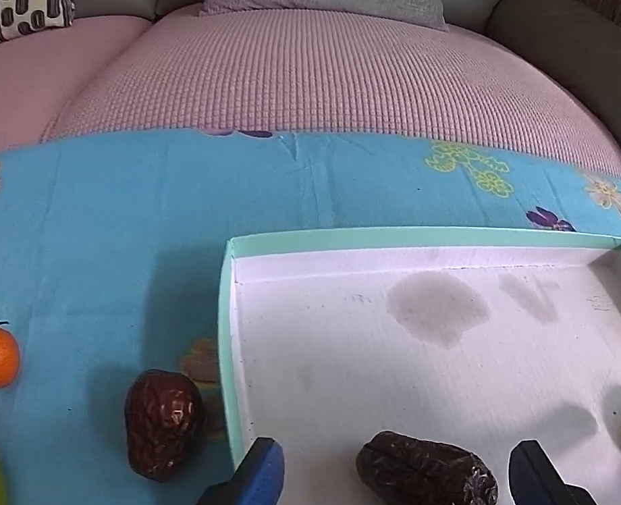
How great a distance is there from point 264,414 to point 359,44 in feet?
1.539

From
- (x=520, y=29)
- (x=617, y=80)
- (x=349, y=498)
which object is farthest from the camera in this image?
(x=520, y=29)

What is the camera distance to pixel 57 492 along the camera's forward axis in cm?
13.5

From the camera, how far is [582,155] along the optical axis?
1.396ft

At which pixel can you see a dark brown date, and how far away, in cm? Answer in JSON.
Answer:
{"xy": [426, 492], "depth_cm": 12.2}

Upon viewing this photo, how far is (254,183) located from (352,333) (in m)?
0.130

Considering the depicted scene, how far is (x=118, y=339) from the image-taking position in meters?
0.192

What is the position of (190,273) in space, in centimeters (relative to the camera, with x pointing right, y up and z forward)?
(-6.6, -0.9, 22.3)

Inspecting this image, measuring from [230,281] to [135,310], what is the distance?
2.42 inches

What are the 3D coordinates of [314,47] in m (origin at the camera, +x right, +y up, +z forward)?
(-0.006, 0.251, 0.463)

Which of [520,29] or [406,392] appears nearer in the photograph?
[406,392]

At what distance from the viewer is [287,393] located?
17.6cm

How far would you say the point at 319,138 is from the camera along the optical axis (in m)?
0.326

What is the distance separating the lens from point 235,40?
0.474 m

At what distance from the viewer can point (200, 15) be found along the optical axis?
22.65 inches

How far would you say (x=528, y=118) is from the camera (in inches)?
17.07

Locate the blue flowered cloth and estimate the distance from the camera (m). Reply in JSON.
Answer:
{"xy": [102, 237], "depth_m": 0.234}

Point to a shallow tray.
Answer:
[239,345]

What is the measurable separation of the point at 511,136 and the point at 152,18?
0.748m

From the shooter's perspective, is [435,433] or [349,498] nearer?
[349,498]
